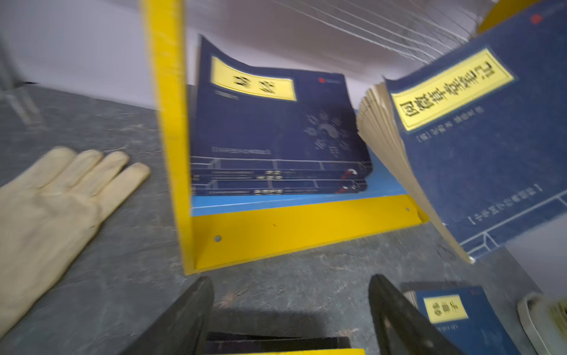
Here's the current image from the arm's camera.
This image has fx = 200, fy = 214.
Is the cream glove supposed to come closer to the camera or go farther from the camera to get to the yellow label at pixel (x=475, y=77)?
closer

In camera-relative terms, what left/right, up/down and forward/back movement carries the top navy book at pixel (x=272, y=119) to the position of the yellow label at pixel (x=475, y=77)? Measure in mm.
right 164, then up 18, then back 49

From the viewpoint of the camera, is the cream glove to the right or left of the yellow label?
left

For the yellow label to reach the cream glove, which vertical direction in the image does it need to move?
down

